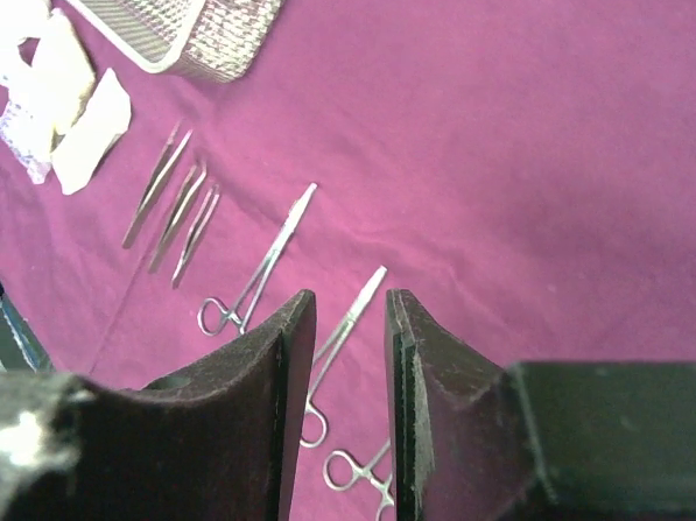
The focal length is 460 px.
I need to move sideways to line up with the tweezers seen at (205, 211), and the move is 12.4 cm left.
Projected onto the approach axis, the distance from the fingertips to the tweezers seen at (205, 211) comes to 17.5 cm.
